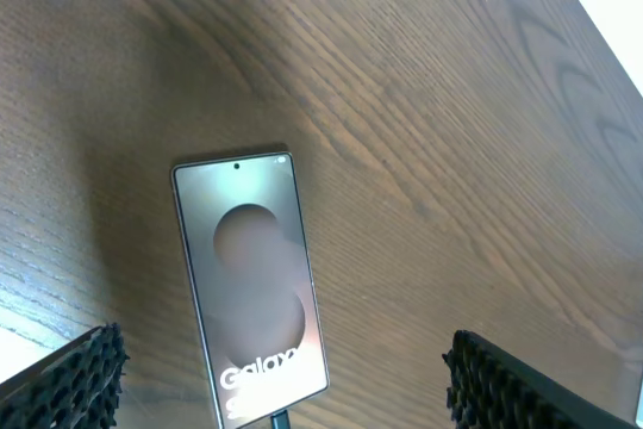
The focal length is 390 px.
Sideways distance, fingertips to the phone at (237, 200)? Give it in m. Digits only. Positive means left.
0.033
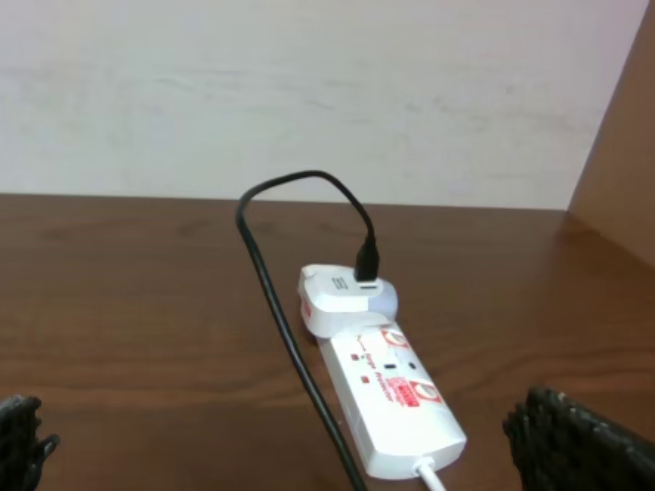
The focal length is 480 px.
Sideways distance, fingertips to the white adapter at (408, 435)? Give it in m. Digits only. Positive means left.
-0.084
